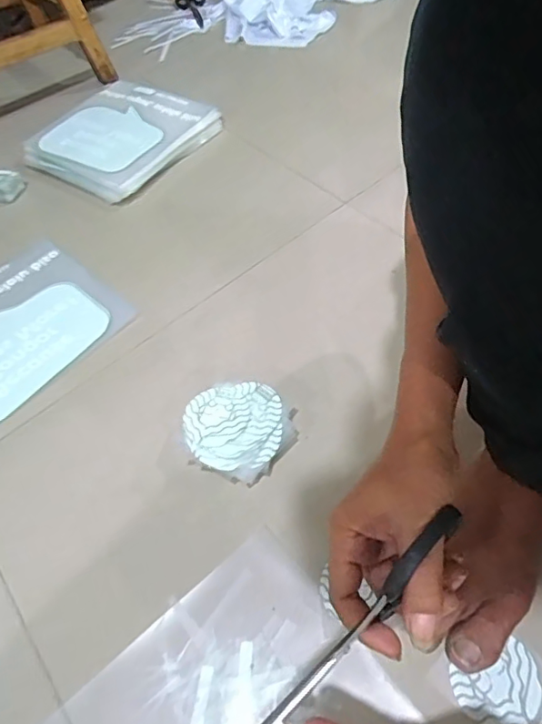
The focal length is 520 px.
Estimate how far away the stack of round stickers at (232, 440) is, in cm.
54.6
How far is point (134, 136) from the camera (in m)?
0.89
